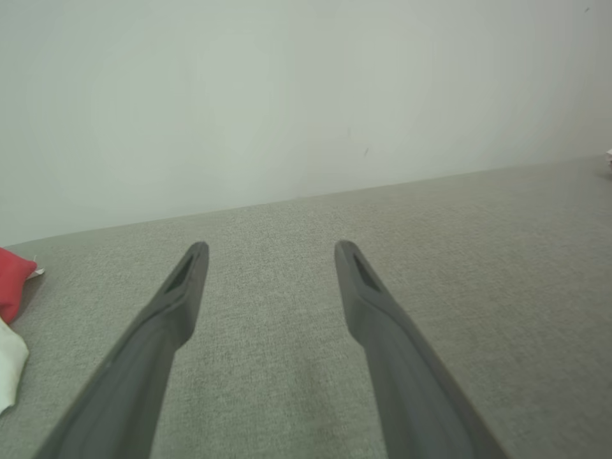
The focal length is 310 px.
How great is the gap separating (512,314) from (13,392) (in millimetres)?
278

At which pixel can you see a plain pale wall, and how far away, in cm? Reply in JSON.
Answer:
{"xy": [241, 95], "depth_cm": 44.2}

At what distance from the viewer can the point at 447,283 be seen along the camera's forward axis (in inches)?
8.34

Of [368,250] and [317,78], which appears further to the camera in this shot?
[317,78]

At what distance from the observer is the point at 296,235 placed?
0.270 m

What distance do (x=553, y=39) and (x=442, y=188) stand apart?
16.55 inches

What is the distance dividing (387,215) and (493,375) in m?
0.173

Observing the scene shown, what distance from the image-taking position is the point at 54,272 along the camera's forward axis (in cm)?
23.4

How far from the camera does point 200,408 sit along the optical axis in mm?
135

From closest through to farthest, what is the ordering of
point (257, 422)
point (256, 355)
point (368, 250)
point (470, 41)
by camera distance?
1. point (257, 422)
2. point (256, 355)
3. point (368, 250)
4. point (470, 41)

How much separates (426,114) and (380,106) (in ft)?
0.280

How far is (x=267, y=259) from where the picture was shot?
0.238m

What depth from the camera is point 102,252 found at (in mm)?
258

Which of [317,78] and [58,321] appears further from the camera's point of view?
[317,78]

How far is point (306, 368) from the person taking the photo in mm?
155

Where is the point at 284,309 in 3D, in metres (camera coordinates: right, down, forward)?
(-0.014, 0.050, 0.190)

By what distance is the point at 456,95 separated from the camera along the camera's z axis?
21.52 inches

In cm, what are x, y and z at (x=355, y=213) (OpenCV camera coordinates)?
(4.7, -1.5, 31.1)
